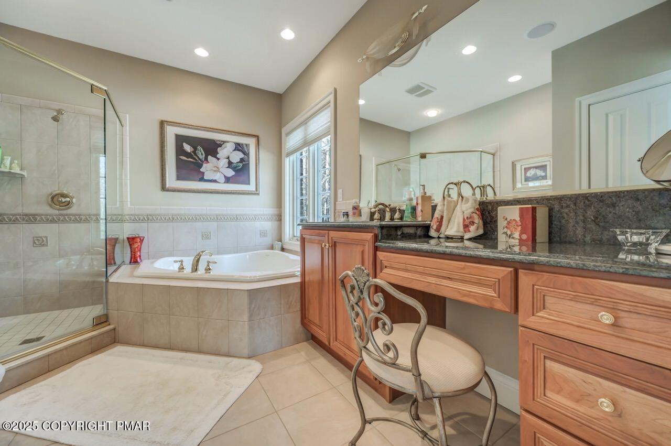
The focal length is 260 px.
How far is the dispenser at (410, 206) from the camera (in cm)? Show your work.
Endpoints: (411, 188), (409, 221)
Physical size ~ 20.4 cm
Size in pixels = sqrt((411 - 409)**2 + (221 - 188)**2) = 33 px
Depth = focal length * physical size / size in pixels = 260 * 20.4 / 33 = 160.7 cm
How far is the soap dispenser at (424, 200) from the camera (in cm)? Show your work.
Endpoints: (424, 184), (424, 221)
Physical size ~ 21.3 cm
Size in pixels = 221 - 184 = 37 px
Depth = focal length * physical size / size in pixels = 260 * 21.3 / 37 = 149.7 cm
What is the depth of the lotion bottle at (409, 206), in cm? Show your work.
Endpoints: (411, 188), (409, 220)
Physical size ~ 20.2 cm
Size in pixels = sqrt((411 - 409)**2 + (220 - 188)**2) = 32 px
Depth = focal length * physical size / size in pixels = 260 * 20.2 / 32 = 164.1 cm
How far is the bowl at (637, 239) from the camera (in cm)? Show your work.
Endpoints: (612, 230), (669, 231)
Physical size ~ 17.6 cm
Size in pixels = sqrt((669 - 612)**2 + (231 - 230)**2) = 57 px
Depth = focal length * physical size / size in pixels = 260 * 17.6 / 57 = 80.3 cm
